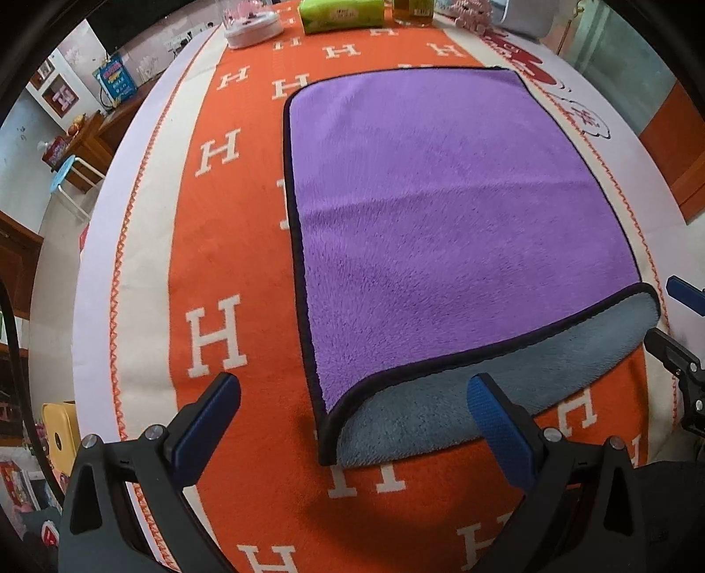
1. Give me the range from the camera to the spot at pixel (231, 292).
0.169m, roughly.
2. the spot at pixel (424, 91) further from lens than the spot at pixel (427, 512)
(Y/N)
Y
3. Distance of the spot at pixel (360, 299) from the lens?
Its depth is about 0.157m.
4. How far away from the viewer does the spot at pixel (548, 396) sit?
About 0.124m from the camera.
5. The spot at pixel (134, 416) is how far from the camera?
Looks like 0.150m.
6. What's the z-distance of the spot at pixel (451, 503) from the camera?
0.123m.
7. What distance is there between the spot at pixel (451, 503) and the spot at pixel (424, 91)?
They're about 0.342m apart.
